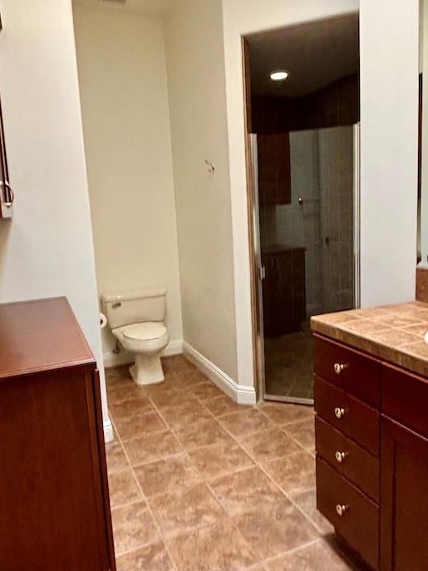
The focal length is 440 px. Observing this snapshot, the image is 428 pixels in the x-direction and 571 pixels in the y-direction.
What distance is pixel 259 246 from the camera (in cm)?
288

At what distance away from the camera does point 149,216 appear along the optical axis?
3.72m

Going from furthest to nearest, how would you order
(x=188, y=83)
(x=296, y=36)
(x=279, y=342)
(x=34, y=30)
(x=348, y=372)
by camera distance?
1. (x=279, y=342)
2. (x=188, y=83)
3. (x=296, y=36)
4. (x=34, y=30)
5. (x=348, y=372)

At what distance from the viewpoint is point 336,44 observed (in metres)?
2.97

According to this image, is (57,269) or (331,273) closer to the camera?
(57,269)

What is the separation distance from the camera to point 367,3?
74.4 inches

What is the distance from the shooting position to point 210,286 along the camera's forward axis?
3.27 meters

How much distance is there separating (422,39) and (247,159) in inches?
47.1

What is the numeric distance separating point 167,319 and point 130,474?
176 cm

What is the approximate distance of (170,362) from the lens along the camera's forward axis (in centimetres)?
382

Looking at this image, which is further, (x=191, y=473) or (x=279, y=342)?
(x=279, y=342)

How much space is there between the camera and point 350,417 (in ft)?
4.87

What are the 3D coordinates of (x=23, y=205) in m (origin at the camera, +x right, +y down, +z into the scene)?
(-0.96, -0.40, 2.26)

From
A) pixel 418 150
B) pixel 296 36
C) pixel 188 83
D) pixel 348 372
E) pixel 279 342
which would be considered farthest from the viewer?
pixel 279 342

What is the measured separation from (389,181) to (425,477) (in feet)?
3.99

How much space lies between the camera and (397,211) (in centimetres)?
188

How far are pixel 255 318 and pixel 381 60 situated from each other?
1.63m

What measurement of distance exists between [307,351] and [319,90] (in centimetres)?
247

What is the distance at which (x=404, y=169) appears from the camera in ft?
5.98

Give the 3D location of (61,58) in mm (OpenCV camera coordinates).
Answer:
(-762, -1140, 2237)

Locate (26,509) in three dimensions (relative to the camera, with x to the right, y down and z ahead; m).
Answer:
(-0.55, 0.66, 1.33)

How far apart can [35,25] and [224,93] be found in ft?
3.53

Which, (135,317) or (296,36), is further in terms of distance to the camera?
(135,317)
